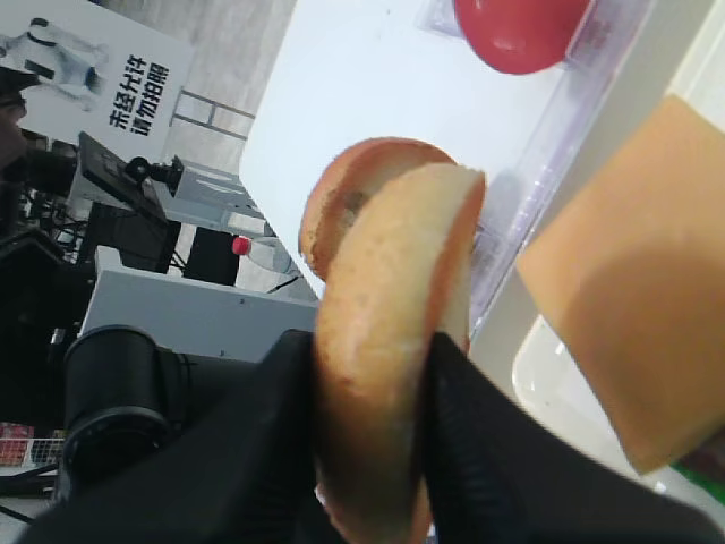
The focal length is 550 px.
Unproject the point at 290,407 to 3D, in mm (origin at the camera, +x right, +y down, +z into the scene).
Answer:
(-12, 25, 91)

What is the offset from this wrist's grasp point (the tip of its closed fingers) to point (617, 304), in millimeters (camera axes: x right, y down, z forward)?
(83, -9, 60)

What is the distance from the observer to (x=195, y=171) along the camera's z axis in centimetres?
113.3

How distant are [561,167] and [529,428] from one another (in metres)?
0.19

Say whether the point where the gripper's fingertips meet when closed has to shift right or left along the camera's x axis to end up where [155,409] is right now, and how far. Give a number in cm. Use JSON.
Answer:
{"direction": "left", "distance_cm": 13.0}

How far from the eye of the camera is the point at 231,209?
1.20 m

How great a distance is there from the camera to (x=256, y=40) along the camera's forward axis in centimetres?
326.4

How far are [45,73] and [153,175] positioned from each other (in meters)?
1.60

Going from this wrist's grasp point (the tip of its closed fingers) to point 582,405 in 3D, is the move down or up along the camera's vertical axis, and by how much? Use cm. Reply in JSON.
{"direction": "down", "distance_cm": 4.0}

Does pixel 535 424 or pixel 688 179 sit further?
pixel 688 179

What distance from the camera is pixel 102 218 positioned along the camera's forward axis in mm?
2056

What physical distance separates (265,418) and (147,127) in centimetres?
274.1

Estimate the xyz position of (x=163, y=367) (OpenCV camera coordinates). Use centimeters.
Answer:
(-14.0, 7.8, 38.5)

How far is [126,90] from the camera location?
246.5 cm

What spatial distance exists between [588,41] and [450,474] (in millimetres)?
228

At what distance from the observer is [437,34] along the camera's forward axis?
0.39 metres

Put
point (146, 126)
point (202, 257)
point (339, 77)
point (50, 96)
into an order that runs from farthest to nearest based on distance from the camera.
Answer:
1. point (146, 126)
2. point (50, 96)
3. point (202, 257)
4. point (339, 77)

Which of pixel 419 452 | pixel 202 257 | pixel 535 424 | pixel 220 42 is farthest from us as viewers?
pixel 220 42

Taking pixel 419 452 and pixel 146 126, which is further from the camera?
pixel 146 126

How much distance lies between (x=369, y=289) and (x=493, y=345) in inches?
7.13

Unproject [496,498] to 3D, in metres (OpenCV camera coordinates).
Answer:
(0.014, 0.027, 0.061)

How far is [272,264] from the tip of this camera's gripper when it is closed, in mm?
941

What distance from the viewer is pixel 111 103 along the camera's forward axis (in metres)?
2.46

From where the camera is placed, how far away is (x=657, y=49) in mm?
235

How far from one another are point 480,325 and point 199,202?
100.1 centimetres

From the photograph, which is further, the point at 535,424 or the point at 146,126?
the point at 146,126

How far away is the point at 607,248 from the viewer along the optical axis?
19.0 cm
